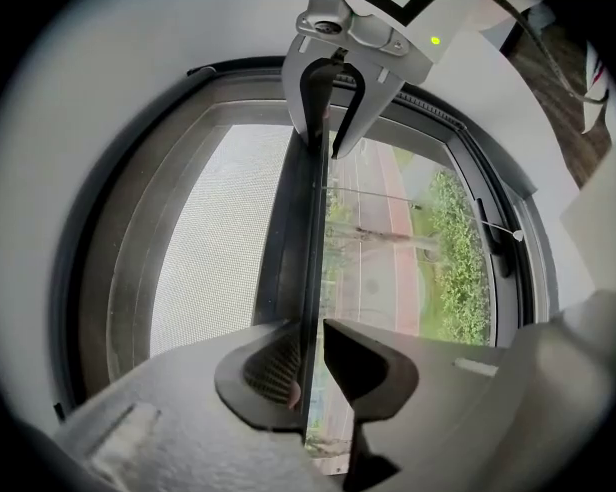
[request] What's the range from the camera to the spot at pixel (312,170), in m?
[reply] The camera is separated from the spot at pixel (312,170) by 0.135 m.
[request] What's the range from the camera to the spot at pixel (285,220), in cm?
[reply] The spot at pixel (285,220) appears at a camera distance of 11.8 cm.
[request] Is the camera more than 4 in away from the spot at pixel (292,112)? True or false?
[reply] true
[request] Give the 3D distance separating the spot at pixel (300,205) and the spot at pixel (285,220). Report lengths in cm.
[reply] Straight-line distance, the spot at pixel (300,205) to the spot at pixel (285,220): 1.9 cm.
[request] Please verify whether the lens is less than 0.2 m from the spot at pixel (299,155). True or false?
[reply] true
